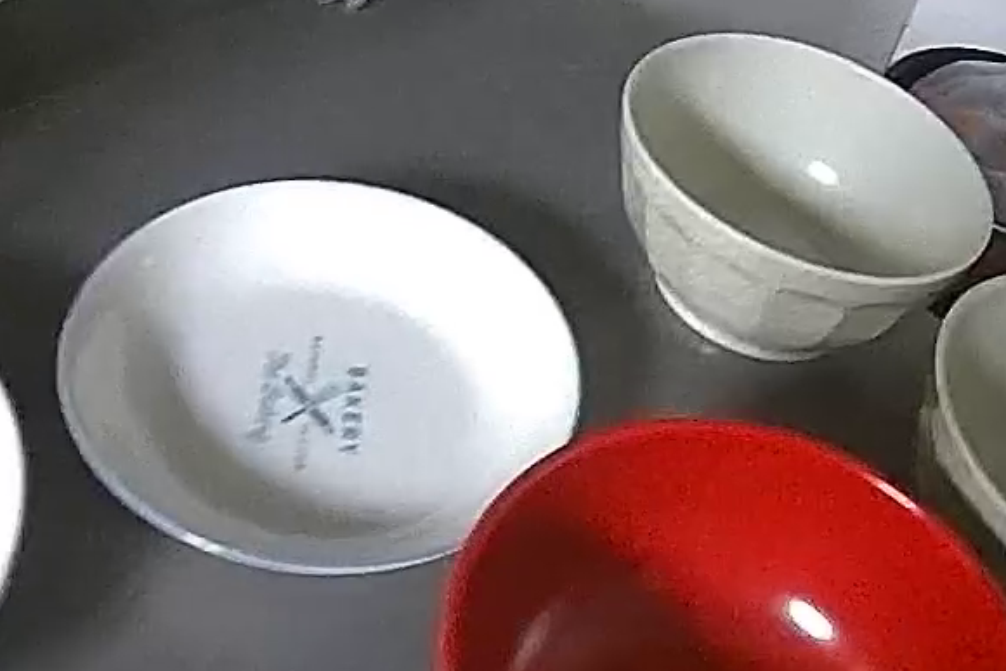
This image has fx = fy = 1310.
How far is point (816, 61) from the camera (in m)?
0.52
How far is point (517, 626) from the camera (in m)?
0.36
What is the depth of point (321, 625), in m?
0.40
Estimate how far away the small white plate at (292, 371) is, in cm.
43.6
